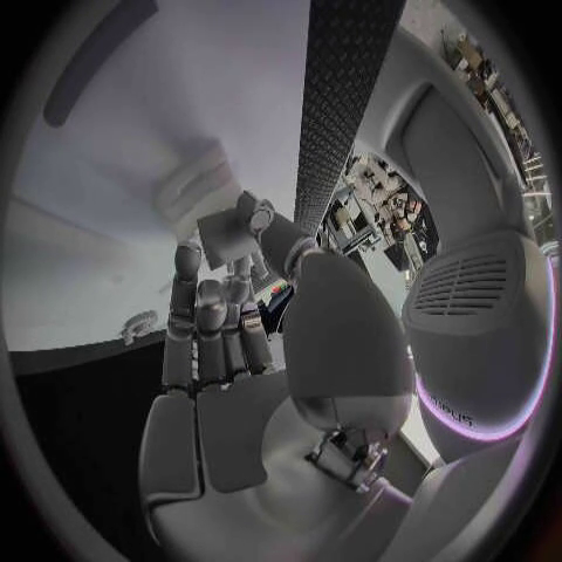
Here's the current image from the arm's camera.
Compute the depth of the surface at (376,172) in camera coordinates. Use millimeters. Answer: 1555 millimetres
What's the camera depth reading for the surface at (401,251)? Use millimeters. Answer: 2136 millimetres
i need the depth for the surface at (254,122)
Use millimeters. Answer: 85 millimetres
